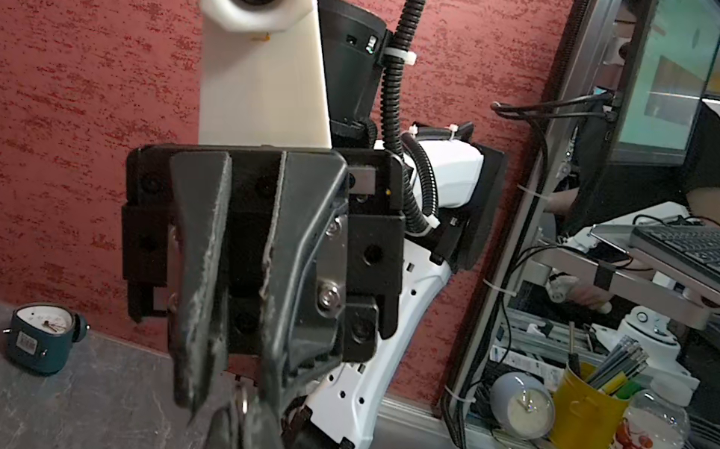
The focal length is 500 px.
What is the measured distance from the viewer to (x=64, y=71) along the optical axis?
0.684m

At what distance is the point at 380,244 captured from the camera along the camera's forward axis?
0.198 meters

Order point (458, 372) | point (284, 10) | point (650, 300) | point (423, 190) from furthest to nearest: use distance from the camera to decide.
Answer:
point (458, 372), point (650, 300), point (423, 190), point (284, 10)

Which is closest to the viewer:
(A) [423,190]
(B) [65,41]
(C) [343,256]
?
(C) [343,256]

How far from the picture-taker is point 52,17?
0.656 metres

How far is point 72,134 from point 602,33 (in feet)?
2.557

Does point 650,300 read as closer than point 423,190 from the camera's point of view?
No

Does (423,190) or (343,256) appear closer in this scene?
(343,256)

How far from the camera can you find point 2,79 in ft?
2.211

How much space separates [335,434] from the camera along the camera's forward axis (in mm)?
508

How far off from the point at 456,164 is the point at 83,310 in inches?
26.64

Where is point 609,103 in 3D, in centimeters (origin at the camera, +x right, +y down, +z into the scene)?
(27.1, -13.4, 64.0)

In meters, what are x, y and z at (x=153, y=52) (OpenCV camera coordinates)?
(-0.311, -0.242, 0.694)

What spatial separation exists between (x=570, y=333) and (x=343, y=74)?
4.171 ft

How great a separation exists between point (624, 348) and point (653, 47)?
0.522 metres

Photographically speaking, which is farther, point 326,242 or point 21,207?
point 21,207

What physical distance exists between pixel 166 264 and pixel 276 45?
8.4cm

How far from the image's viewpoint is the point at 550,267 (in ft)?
2.713

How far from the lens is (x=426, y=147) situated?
1.490ft

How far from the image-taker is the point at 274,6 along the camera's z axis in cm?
15.1

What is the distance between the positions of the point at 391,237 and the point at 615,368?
0.892 m

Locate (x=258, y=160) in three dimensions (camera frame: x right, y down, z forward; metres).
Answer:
(-0.035, -0.020, 0.167)

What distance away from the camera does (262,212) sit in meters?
0.171
